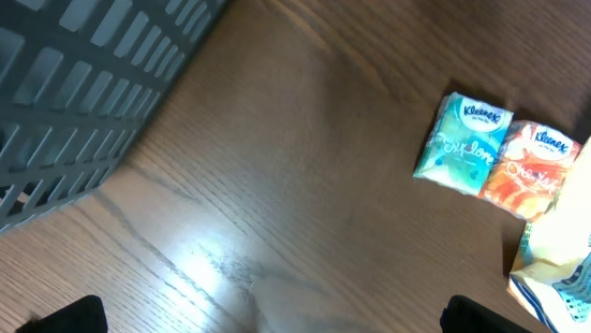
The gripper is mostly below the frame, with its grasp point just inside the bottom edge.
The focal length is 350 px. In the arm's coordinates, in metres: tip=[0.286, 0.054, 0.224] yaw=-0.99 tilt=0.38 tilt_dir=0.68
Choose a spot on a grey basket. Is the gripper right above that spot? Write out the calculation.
Grey basket: at (52, 71)
Where the gripper would land: (278, 210)
Error right in the image ≈ -0.098 m
Error up in the image ≈ 0.081 m
Image right, in the arm's axes = (cos(yaw), sin(yaw)) = (cos(-0.99), sin(-0.99)) = (0.549, -0.836)
Image up, in the arm's axes = (-sin(yaw), cos(yaw)) = (0.836, 0.549)
Move = error right × image right + error up × image up = -0.098 × (0.549, -0.836) + 0.081 × (0.836, 0.549) = (0.014, 0.126) m
Goal = tip + move = (0.286, 0.054) + (0.014, 0.126) = (0.300, 0.180) m
Length of the move = √(0.014² + 0.126²) = 0.127 m
Lined up (within 0.02 m)? 0.127 ≥ 0.02, so no
